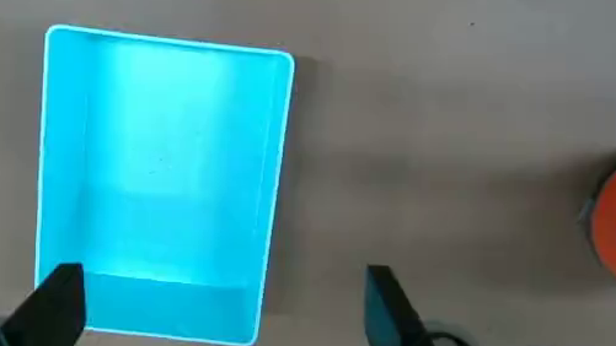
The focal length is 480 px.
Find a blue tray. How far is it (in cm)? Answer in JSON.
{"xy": [164, 185], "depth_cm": 58.7}
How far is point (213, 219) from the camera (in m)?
0.59
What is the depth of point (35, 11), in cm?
55.0
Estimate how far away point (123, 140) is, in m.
0.58
